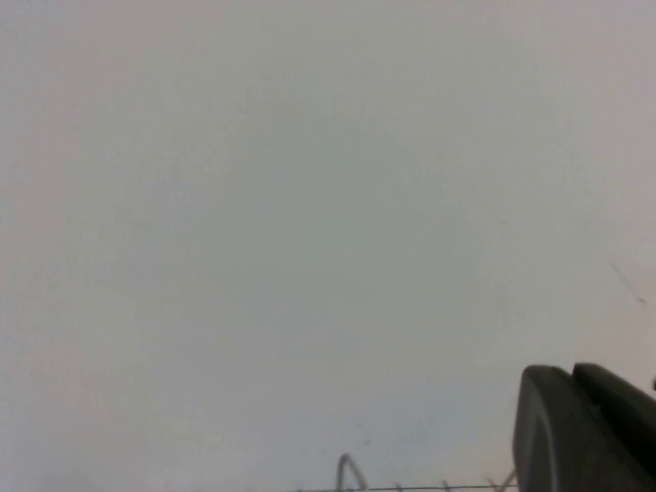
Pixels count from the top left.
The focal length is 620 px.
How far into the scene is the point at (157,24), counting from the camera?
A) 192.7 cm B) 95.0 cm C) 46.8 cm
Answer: C
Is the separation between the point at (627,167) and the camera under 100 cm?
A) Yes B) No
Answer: A
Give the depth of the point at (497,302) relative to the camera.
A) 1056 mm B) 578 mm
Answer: B
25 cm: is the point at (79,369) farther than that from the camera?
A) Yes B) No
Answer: A
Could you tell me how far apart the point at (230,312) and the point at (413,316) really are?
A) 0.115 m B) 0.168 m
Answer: B
